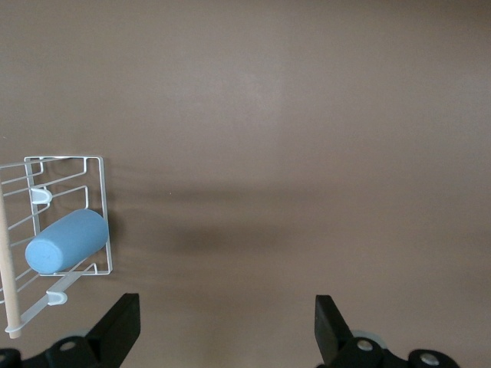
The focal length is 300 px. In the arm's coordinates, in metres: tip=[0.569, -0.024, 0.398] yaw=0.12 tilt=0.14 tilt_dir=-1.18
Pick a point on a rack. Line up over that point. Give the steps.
Rack: pixel (33, 201)
Spot straight below the gripper: (234, 174)
Gap right in the picture ≈ -0.268 m
Gap up in the picture ≈ -0.002 m
Picture right, in the arm's axes = (cos(yaw), sin(yaw)) = (cos(0.12), sin(0.12)) = (0.993, 0.120)
Picture up, in the arm's axes = (-sin(yaw), cos(yaw)) = (-0.120, 0.993)
Move = gap right · picture right + gap up · picture up = -0.268 · (0.993, 0.120) + (-0.002) · (-0.120, 0.993) = (-0.266, -0.034) m
Target = tip + move = (0.569, -0.024) + (-0.266, -0.034) = (0.303, -0.058) m
Distance to move = √((-0.266)² + (-0.034)²) = 0.268 m
Lined up before moving (within 0.02 m)? 0.268 ≥ 0.02, so no
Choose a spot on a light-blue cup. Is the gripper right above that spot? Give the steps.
Light-blue cup: pixel (79, 234)
Spot straight below the gripper: (234, 174)
Gap right in the picture ≈ -0.237 m
Gap up in the picture ≈ -0.066 m
Picture right, in the arm's axes = (cos(yaw), sin(yaw)) = (cos(0.12), sin(0.12)) = (0.993, 0.120)
Picture up, in the arm's axes = (-sin(yaw), cos(yaw)) = (-0.120, 0.993)
Move = gap right · picture right + gap up · picture up = -0.237 · (0.993, 0.120) + (-0.066) · (-0.120, 0.993) = (-0.227, -0.094) m
Target = tip + move = (0.569, -0.024) + (-0.227, -0.094) = (0.342, -0.118) m
Distance to move = √((-0.227)² + (-0.094)²) = 0.246 m
Lined up (within 0.02 m)? 0.246 ≥ 0.02, so no
